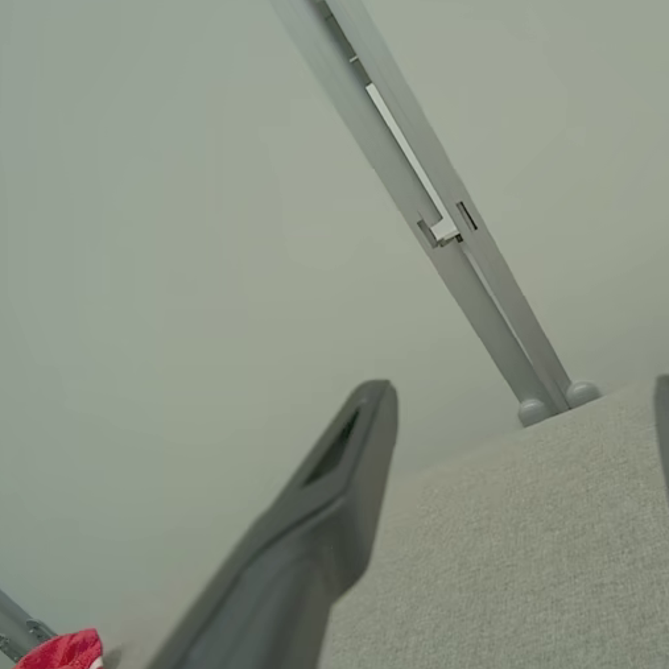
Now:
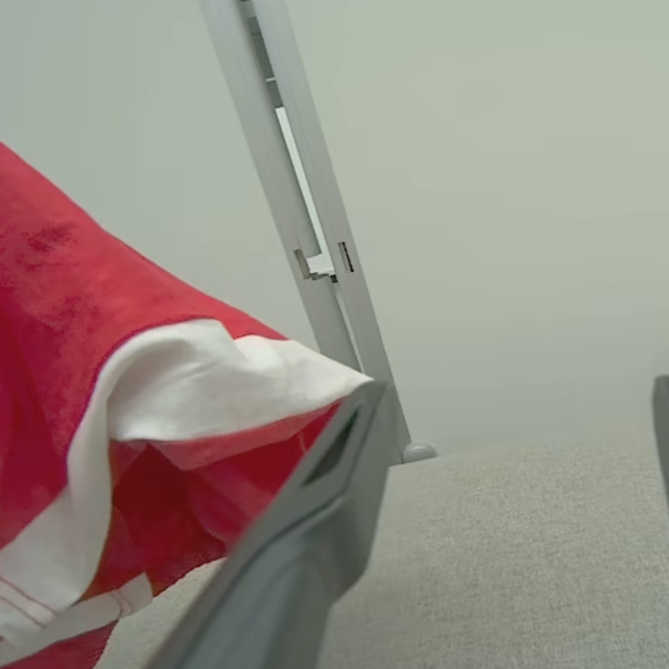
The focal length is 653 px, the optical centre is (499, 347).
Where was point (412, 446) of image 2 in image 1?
[572, 388]
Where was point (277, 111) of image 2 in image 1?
[367, 88]
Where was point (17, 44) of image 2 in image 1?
[126, 96]
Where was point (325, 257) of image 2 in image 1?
[447, 221]
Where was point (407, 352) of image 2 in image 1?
[550, 297]
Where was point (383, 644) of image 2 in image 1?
[592, 597]
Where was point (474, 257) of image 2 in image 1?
[595, 182]
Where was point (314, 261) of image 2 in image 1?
[438, 228]
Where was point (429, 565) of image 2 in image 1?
[620, 510]
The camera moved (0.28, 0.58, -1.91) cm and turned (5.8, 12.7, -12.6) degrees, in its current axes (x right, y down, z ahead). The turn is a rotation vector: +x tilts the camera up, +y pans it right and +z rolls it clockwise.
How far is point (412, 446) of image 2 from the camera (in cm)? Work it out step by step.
Match in image 1: (572, 388)
Lens distortion: small
Corrected for the turn = (572, 388) rotated by (-5.8, -12.7, 12.6) degrees = (409, 454)
Disparity in y = 454 - 446 = 8 px, too small to triangulate
Depth: about 81.9 cm
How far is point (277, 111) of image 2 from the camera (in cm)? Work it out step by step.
Match in image 1: (367, 88)
Lens distortion: small
Corrected for the turn = (367, 88) rotated by (-5.8, -12.7, 12.6) degrees = (272, 109)
Disparity in x = 272 - 277 = -5 px, too small to triangulate
Depth: about 69.8 cm
